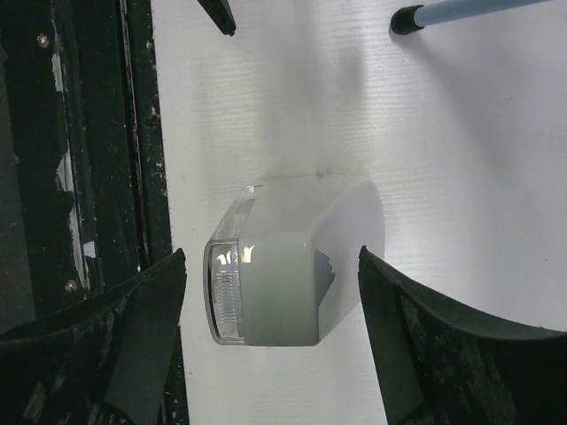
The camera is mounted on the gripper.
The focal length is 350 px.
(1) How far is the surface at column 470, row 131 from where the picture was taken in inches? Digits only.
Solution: 11.0
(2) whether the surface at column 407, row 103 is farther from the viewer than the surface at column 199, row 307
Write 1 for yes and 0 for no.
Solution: 0
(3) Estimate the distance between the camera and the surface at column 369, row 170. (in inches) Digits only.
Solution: 11.6
